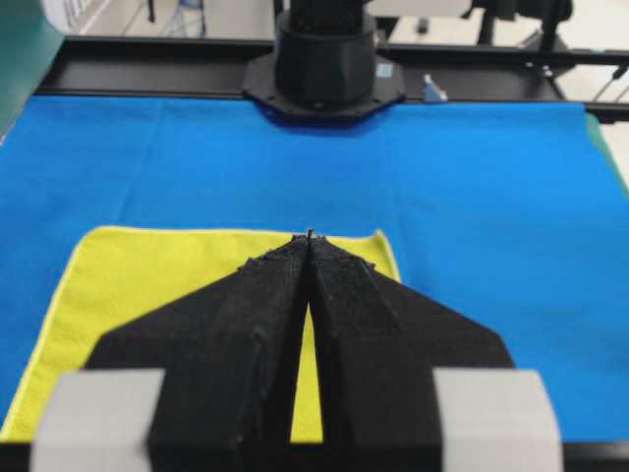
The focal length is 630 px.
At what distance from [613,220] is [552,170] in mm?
77

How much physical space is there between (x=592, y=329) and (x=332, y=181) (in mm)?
260

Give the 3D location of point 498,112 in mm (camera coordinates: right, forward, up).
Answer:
(206, 658, 126)

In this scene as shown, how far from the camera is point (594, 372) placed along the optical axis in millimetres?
443

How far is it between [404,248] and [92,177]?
0.983 ft

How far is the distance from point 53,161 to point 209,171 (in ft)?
0.504

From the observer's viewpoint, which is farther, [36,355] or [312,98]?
[312,98]

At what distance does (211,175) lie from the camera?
0.600m

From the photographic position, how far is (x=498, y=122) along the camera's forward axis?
64.6cm

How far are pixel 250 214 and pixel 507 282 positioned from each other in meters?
0.229

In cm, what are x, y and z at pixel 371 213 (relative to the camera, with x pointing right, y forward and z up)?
(6.2, 56.9, 1.6)

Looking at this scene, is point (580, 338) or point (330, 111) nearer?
point (580, 338)

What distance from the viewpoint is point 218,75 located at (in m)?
0.728

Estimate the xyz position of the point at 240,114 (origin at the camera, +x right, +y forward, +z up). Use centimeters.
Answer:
(-6.6, 66.0, 12.4)

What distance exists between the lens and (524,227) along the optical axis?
21.80 inches

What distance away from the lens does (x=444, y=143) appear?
0.628 m

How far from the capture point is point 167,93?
69.4cm

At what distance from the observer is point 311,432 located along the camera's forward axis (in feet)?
1.260

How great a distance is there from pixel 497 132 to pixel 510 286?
0.195 meters

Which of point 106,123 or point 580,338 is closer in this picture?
point 580,338

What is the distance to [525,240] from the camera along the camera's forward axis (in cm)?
54.3
